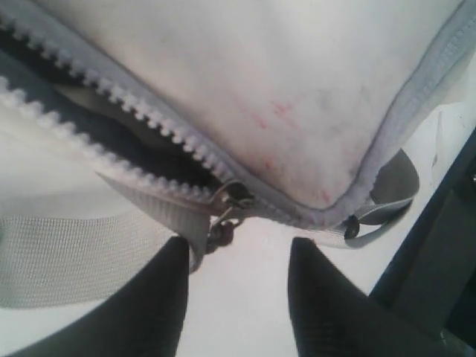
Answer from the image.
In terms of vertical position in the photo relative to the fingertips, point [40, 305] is further down.
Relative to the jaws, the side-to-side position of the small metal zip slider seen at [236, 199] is 2 millimeters to the left.
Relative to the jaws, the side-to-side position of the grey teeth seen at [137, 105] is 28 millimeters to the left.
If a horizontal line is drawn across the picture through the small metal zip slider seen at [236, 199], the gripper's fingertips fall below it.
